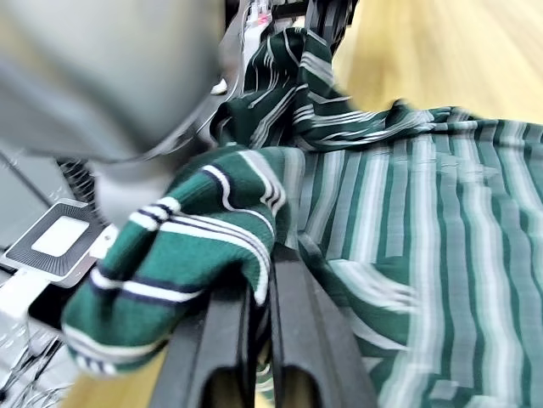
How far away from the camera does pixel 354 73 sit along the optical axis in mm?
327

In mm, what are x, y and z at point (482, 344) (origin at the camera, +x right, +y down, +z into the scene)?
(114, 68, 138)

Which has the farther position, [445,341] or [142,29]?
[445,341]

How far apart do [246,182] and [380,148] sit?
0.191m

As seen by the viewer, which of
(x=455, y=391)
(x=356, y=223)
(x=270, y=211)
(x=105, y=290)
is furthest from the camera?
(x=356, y=223)

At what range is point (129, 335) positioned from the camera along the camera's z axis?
0.062 m

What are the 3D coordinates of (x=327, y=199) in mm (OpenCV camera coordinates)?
(46, -16, 206)

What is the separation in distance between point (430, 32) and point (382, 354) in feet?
1.547

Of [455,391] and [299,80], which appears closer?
[455,391]

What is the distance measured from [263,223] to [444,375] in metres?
0.130

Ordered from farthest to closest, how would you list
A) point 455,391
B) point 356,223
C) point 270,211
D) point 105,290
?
point 356,223, point 455,391, point 270,211, point 105,290

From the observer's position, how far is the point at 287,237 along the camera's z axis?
11.1 centimetres

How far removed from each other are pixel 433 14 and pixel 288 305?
586 mm

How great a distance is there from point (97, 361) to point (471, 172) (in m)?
0.254

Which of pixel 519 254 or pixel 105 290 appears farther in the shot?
pixel 519 254

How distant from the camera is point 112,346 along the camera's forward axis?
62 mm

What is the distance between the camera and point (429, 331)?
0.455ft

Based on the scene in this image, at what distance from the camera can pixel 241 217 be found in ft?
0.254

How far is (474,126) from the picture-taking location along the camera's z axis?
22.6cm

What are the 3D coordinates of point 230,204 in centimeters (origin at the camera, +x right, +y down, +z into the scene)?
(-1.3, -0.5, 8.0)

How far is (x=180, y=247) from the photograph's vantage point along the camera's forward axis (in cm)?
6.5

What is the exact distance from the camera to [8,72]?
80 millimetres

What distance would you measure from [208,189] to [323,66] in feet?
0.663
